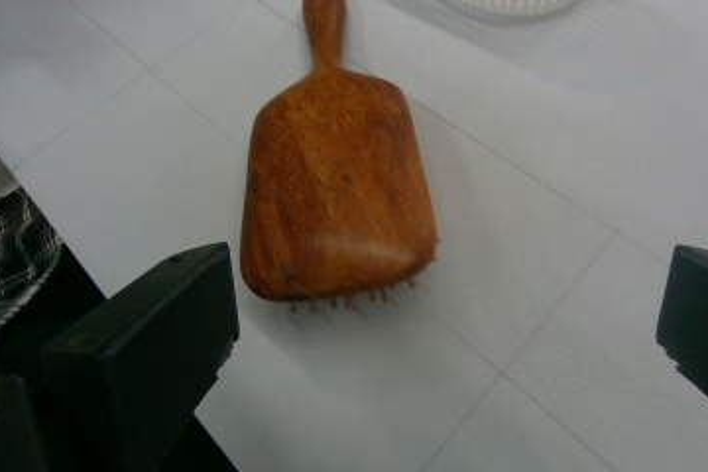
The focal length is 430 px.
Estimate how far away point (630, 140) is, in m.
0.236
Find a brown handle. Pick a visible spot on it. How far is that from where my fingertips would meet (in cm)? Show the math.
Where the fingertips would meet: at (440, 260), depth ≈ 11.2 cm
Brown handle: at (329, 34), depth ≈ 26.0 cm
Forward = object depth - fingertip depth = 26.0 - 11.2 = 14.8 cm
Right of the fingertips ≈ -5.6 cm
Down from the fingertips ≈ -12.9 cm
Total distance = sqrt(forward^2 + right^2 + down^2) = sqrt(14.8^2 + (-5.6)^2 + (-12.9)^2) = 20.4 cm
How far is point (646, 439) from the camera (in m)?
0.178
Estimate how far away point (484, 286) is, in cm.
21.1
